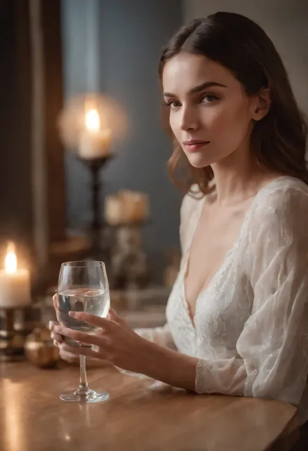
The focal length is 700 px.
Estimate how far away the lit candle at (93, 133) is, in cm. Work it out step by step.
Endpoints: (94, 108), (94, 158)
Physical size ≈ 21.1 cm
Size in pixels = 158 − 108 = 50 px
Depth = focal length × physical size ÷ size in pixels = 700 × 21.1 ÷ 50 = 295.4 cm
